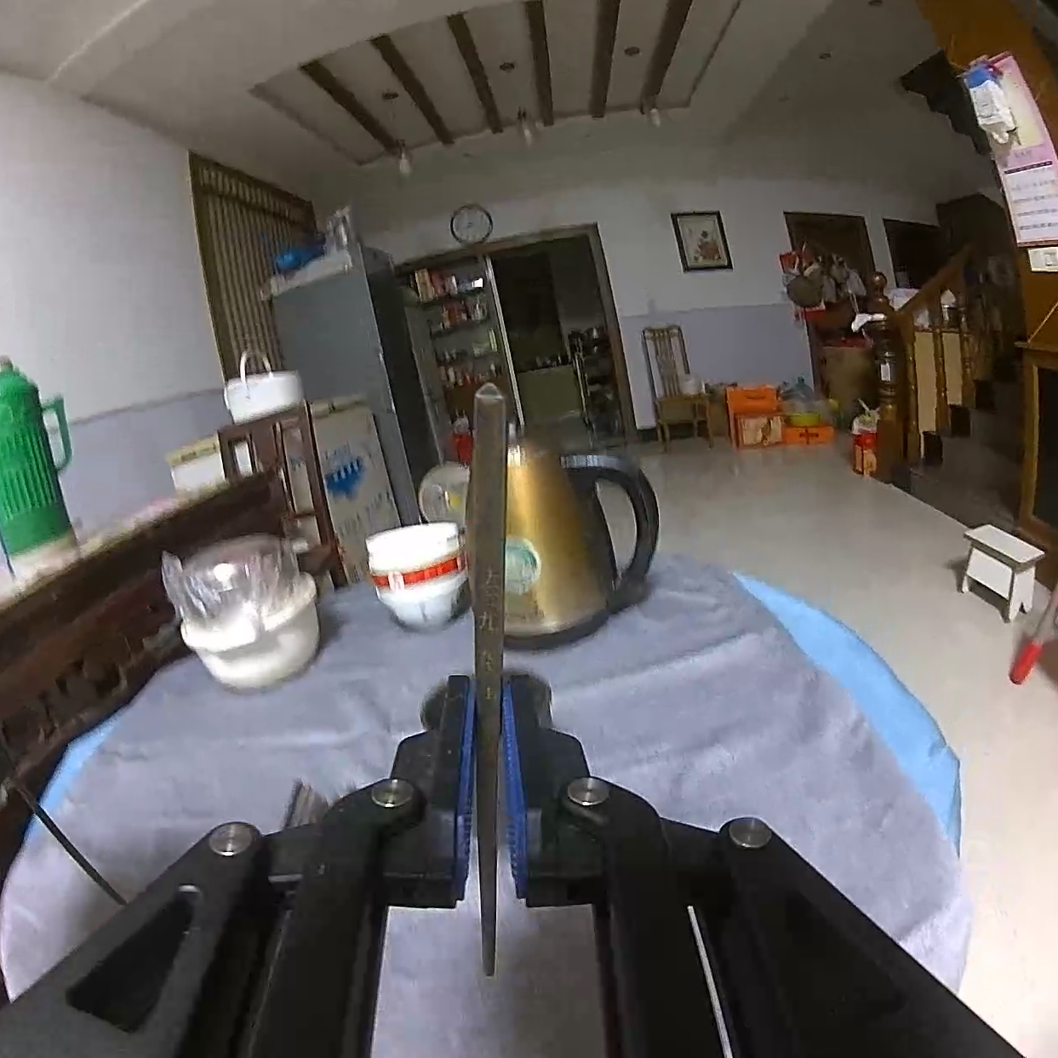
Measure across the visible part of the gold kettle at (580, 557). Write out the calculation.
Real size: about 19.0 cm
Opposite edges: (579, 637), (583, 454)
Apparent size = sqrt((583 - 579)^2 + (637 - 454)^2) = 183 px
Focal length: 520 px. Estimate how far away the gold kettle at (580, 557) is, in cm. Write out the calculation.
Distance from the camera = focal length * real size / apparent size = 520 * 19.0 / 183 = 54.0 cm
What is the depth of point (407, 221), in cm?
403.0
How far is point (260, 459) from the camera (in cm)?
167.4
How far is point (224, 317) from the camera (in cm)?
237.4
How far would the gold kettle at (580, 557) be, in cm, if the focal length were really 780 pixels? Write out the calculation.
Distance from the camera = focal length * real size / apparent size = 780 * 19.0 / 183 = 81.0 cm
